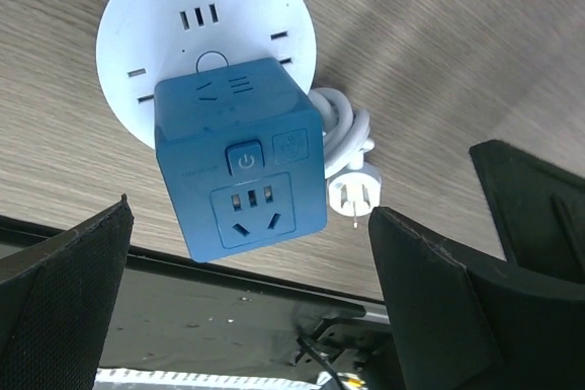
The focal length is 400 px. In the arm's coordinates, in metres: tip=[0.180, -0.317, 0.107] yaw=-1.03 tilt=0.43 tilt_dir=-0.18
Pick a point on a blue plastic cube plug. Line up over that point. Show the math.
Blue plastic cube plug: at (241, 176)
Going straight down, the gripper lands at: (249, 208)
Offset right in the picture ≈ -0.002 m
Offset up in the picture ≈ 0.015 m
Picture right, in the arm's axes = (cos(yaw), sin(yaw)) = (cos(-1.03), sin(-1.03)) = (0.515, -0.857)
Picture up, in the arm's axes = (-sin(yaw), cos(yaw)) = (0.857, 0.515)
Move = offset right * picture right + offset up * picture up = -0.002 * (0.515, -0.857) + 0.015 * (0.857, 0.515) = (0.012, 0.009) m
Goal = tip + move = (0.180, -0.317) + (0.012, 0.009) = (0.192, -0.308) m
Length of the move = sqrt(0.012^2 + 0.009^2) = 0.015 m
Lined up to begin with (within 0.02 m)? 0.015 < 0.02, so yes
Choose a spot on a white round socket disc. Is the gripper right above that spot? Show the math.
White round socket disc: at (155, 24)
Going straight down, the gripper lands at: (249, 208)
Offset right in the picture ≈ -0.024 m
Offset up in the picture ≈ 0.057 m
Picture right, in the arm's axes = (cos(yaw), sin(yaw)) = (cos(-1.03), sin(-1.03)) = (0.515, -0.857)
Picture up, in the arm's axes = (-sin(yaw), cos(yaw)) = (0.857, 0.515)
Move = offset right * picture right + offset up * picture up = -0.024 * (0.515, -0.857) + 0.057 * (0.857, 0.515) = (0.036, 0.050) m
Goal = tip + move = (0.180, -0.317) + (0.036, 0.050) = (0.216, -0.267) m
Length of the move = sqrt(0.036^2 + 0.050^2) = 0.062 m
Lined up (within 0.02 m)? 0.062 >= 0.02, so no
